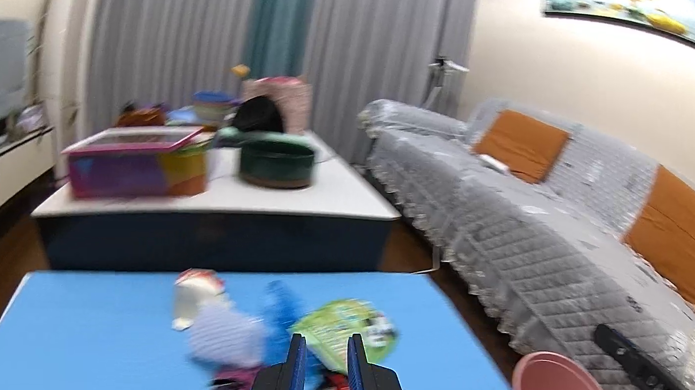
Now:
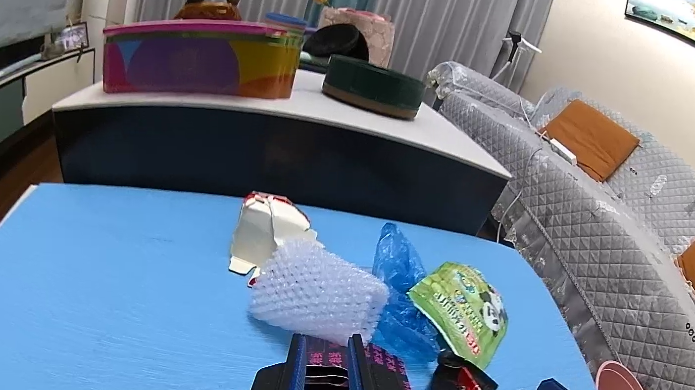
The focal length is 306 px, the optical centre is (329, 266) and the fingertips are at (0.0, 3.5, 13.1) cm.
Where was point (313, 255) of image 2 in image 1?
[223, 313]
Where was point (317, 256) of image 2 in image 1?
[226, 313]
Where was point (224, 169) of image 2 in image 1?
[165, 253]
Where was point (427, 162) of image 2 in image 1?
[322, 223]
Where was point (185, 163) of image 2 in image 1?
[136, 252]
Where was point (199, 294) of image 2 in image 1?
[153, 348]
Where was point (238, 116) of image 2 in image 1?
[167, 216]
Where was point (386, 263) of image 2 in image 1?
[270, 310]
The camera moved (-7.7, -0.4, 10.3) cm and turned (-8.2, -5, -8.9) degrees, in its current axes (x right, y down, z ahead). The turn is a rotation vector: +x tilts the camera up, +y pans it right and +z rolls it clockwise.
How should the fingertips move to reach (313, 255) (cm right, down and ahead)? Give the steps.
Same point in image 1: (223, 313)
Lens distortion: too large to triangulate
Depth by eye ≈ 20.0 cm
Right of the camera = (x - centre x) * depth / focal length = (313 - 329) * 20.0 / 306 = -1.0 cm
Down from the camera = (y - centre y) * depth / focal length = (255 - 266) * 20.0 / 306 = -0.7 cm
From the fingertips = (right, down, depth) - fingertips = (-1.0, -0.7, 20.0) - (0.0, 3.5, 13.1) = (-1.0, -4.2, 6.9) cm
Would closing now pinch that exact spot? no
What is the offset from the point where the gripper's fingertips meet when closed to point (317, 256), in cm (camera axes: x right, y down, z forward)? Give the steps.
Same point in image 1: (226, 313)
Lens distortion: too large to triangulate
Depth by eye ≈ 19.8 cm
Right of the camera = (x - centre x) * depth / focal length = (317 - 329) * 19.8 / 306 = -0.8 cm
Down from the camera = (y - centre y) * depth / focal length = (256 - 266) * 19.8 / 306 = -0.6 cm
From the fingertips = (right, down, depth) - fingertips = (-0.8, -0.6, 19.8) - (0.0, 3.5, 13.1) = (-0.8, -4.1, 6.7) cm
Would closing now pinch that exact spot? no
